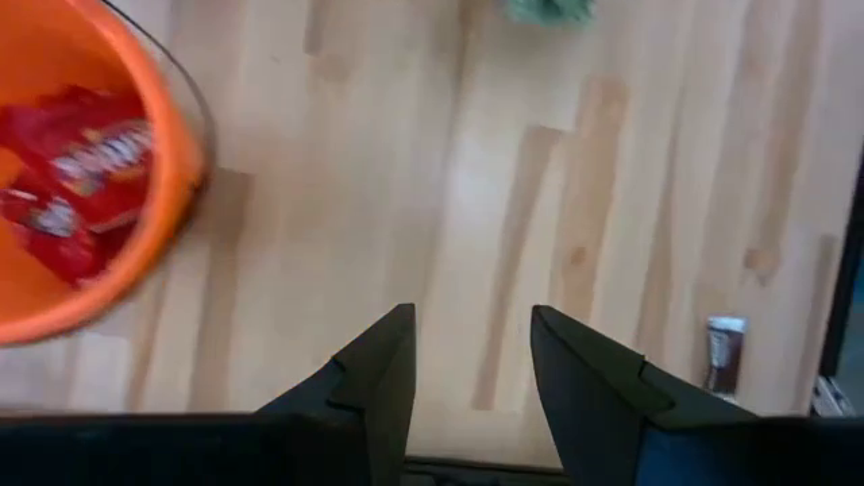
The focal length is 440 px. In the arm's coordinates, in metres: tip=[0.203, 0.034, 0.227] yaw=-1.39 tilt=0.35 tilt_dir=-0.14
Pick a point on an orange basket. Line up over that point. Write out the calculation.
Orange basket: at (81, 177)
Where the gripper would land: (416, 266)
Error right in the picture ~ -0.194 m
Error up in the picture ~ 0.057 m
Picture right, in the arm's axes = (cos(yaw), sin(yaw)) = (cos(-1.39), sin(-1.39)) = (0.180, -0.984)
Picture up, in the arm's axes = (-sin(yaw), cos(yaw)) = (0.984, 0.180)
Move = error right * picture right + error up * picture up = -0.194 * (0.180, -0.984) + 0.057 * (0.984, 0.180) = (0.021, 0.201) m
Goal = tip + move = (0.203, 0.034) + (0.021, 0.201) = (0.224, 0.235) m
Length of the move = sqrt(0.021**2 + 0.201**2) = 0.202 m
Lined up to begin with (within 0.02 m)? 0.202 >= 0.02, so no
